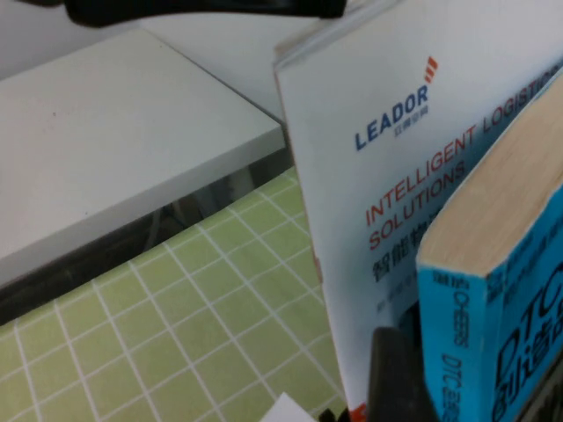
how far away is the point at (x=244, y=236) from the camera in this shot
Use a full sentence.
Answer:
The point at (x=244, y=236) lies at roughly 20.3 inches from the camera.
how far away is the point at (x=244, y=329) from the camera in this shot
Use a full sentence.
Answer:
The point at (x=244, y=329) lies at roughly 17.0 inches from the camera.
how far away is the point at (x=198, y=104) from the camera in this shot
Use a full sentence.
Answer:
The point at (x=198, y=104) lies at roughly 28.6 inches from the camera.
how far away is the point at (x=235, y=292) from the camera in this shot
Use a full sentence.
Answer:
The point at (x=235, y=292) lies at roughly 18.3 inches from the camera.
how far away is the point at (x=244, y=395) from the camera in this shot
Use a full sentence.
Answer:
The point at (x=244, y=395) lies at roughly 15.3 inches from the camera.
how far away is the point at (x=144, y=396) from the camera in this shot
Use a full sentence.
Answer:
The point at (x=144, y=396) lies at roughly 15.9 inches from the camera.
